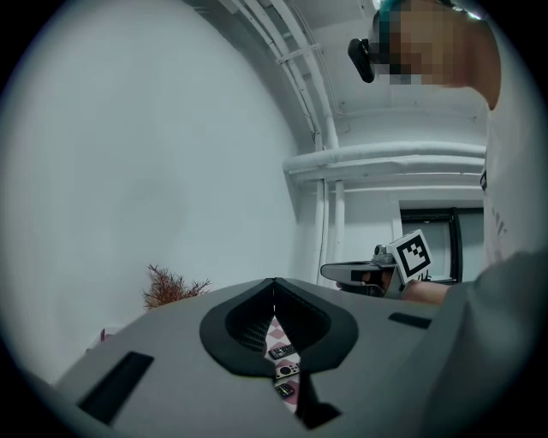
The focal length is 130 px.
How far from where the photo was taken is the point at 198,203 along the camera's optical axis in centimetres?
52.6

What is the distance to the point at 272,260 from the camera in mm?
1026

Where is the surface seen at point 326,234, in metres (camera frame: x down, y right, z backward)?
(0.157, 0.494, -1.143)

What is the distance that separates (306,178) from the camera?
4.303 feet

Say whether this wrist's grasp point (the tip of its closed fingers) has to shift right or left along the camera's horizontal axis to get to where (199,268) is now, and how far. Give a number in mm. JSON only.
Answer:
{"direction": "left", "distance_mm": 339}

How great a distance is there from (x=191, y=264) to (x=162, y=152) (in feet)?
1.547

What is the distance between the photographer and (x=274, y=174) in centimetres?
108.6

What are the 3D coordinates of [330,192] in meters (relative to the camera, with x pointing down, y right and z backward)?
(-0.276, 0.634, -1.342)

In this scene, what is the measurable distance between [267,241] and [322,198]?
723mm

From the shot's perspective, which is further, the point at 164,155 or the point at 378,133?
the point at 378,133

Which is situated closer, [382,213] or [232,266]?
[232,266]

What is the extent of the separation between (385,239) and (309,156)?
1.101 metres

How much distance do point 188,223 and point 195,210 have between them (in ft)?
0.219

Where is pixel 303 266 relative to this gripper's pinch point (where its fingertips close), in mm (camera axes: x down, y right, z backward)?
(495, 332, -1276)

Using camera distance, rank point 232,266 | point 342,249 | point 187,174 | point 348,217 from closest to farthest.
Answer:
point 187,174 → point 232,266 → point 342,249 → point 348,217

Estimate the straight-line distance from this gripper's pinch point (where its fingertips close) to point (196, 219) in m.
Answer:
0.536

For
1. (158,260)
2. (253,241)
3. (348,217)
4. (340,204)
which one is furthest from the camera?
(348,217)

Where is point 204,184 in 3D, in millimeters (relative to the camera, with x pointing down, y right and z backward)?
(-156, -320, -550)

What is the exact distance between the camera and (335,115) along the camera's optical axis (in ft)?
4.836

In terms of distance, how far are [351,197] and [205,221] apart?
1.434m

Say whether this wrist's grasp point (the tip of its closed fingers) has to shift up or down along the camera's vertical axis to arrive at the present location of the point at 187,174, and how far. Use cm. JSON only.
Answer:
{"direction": "up", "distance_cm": 24.0}

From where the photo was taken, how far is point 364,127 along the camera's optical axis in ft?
4.298

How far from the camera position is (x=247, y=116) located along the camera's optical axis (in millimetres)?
786

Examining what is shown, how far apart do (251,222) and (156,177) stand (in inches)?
22.41

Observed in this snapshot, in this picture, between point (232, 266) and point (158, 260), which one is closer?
point (158, 260)

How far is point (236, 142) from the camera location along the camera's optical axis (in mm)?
715

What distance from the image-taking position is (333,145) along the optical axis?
1.018 m
